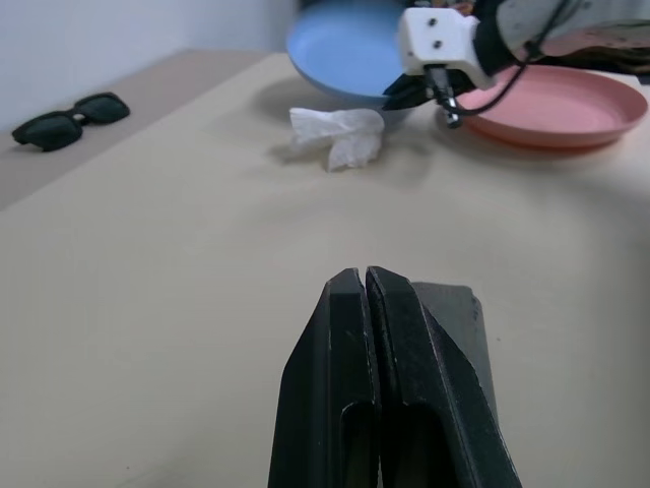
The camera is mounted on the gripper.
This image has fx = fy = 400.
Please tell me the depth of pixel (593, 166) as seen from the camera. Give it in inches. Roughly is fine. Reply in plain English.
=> Pixel (593, 166) is at a depth of 14 inches.
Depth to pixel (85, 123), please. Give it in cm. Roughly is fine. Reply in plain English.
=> Pixel (85, 123) sits 52 centimetres from the camera.
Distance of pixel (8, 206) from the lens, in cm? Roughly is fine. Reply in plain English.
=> The distance between the lens and pixel (8, 206) is 38 centimetres.
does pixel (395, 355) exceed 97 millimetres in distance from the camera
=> Nope.
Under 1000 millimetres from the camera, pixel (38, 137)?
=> Yep.
